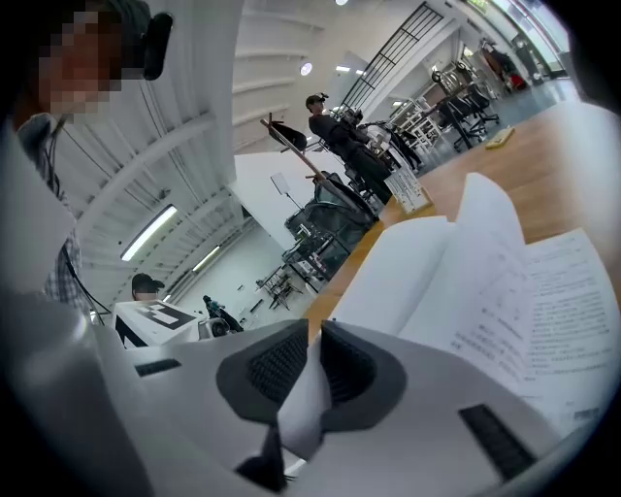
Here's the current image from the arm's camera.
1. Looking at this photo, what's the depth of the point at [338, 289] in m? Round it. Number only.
0.4
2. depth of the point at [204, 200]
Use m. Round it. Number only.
2.7
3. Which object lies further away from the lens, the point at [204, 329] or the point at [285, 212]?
point at [285, 212]
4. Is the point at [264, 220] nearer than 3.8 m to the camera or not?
Yes
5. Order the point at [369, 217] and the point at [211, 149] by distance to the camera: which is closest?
point at [369, 217]
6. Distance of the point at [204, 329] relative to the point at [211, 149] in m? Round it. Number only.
2.7
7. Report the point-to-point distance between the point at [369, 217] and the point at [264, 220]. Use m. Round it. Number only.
2.7
